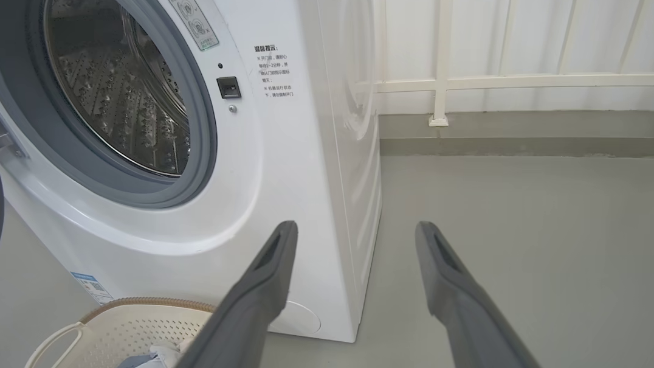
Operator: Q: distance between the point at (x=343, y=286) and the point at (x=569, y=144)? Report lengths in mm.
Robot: approx. 894 mm
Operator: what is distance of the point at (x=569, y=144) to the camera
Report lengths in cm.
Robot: approx. 87.6 cm
